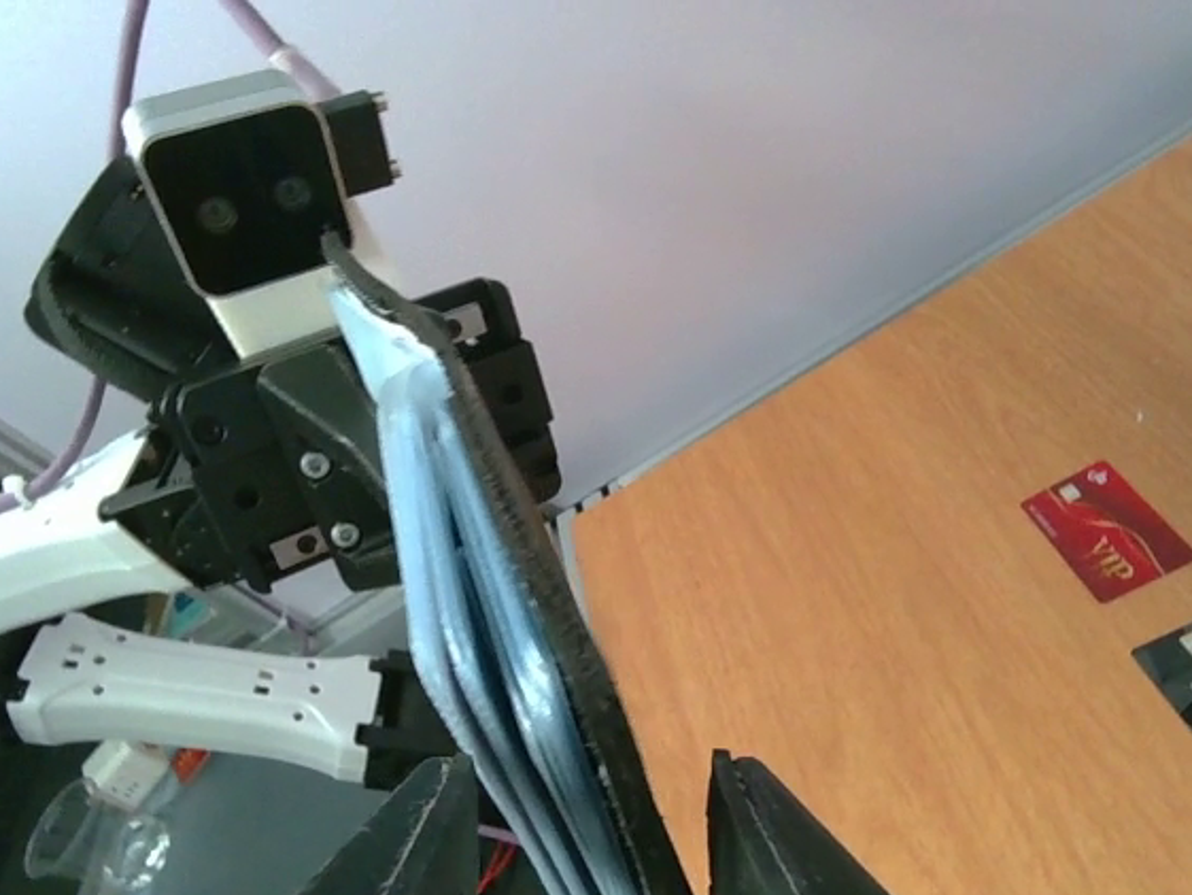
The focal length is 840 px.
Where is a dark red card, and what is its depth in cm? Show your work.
Position in the image: (1114, 541)
Edges: (1068, 564), (1144, 502)
Apparent span = √((1144 − 1068)² + (564 − 502)²) = 98 px
Real span ≈ 5.4 cm
Distance from the camera = focal length × real span ÷ apparent span = 840 × 5.4 ÷ 98 = 46.3 cm
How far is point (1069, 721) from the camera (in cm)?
42.5
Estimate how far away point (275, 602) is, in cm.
86.4
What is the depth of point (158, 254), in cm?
26.2
